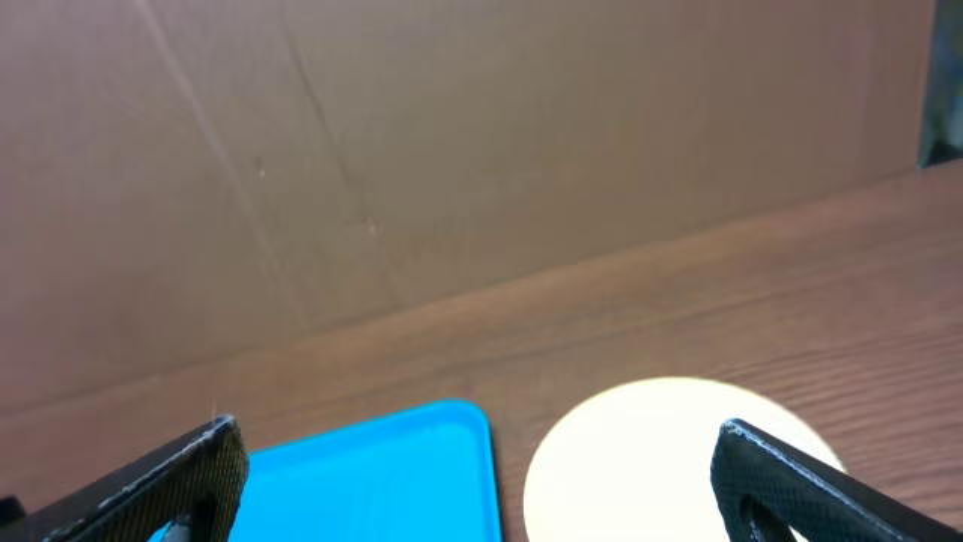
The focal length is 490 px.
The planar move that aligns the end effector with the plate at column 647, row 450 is 11.8 centimeters to the right and 18.6 centimeters down.
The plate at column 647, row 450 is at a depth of 34.0 centimeters.
